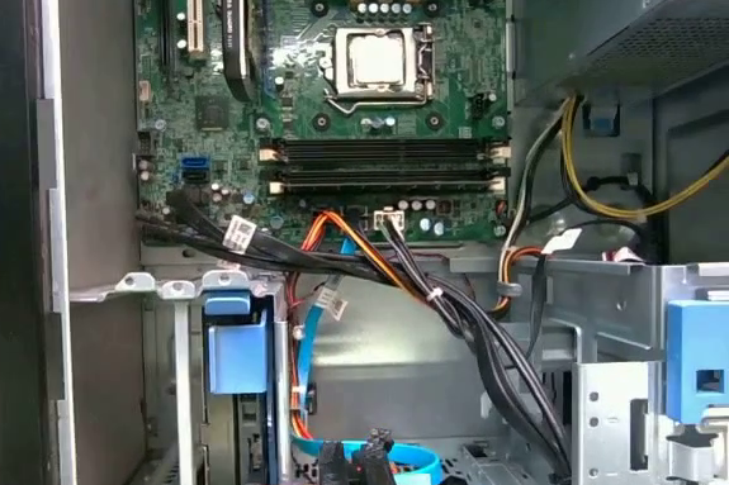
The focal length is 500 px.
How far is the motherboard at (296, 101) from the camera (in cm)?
32.9
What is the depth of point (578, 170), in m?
0.347
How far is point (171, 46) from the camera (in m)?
0.321
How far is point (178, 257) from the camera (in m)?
0.337
